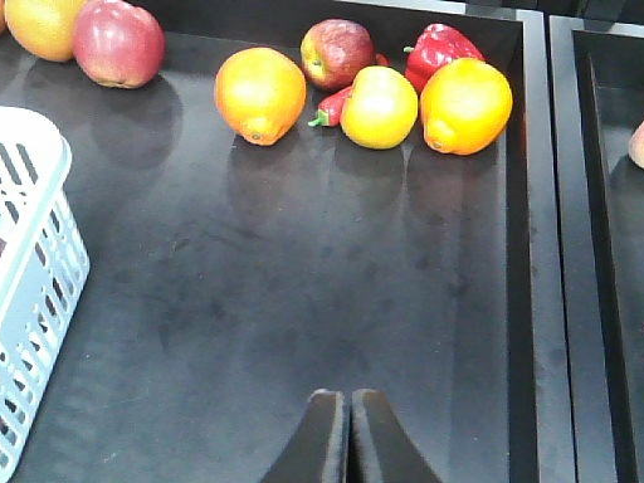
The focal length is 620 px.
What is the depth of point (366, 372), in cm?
52.1
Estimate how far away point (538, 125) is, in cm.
60.9
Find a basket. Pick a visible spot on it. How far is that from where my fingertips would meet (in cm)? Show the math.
Where the fingertips would meet: pixel (352, 437), depth: about 12.0 cm
Basket: pixel (6, 151), depth: about 48.8 cm
Forward = object depth - fingertip depth = 48.8 - 12.0 = 36.8 cm
Right of the fingertips: about -26.8 cm
Down from the fingertips: about -13.2 cm
Total distance = sqrt(forward^2 + right^2 + down^2) = sqrt(36.8^2 + (-26.8)^2 + (-13.2)^2) = 47.4 cm
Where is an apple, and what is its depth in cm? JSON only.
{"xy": [118, 38], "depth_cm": 65.3}
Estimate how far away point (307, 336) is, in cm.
53.9
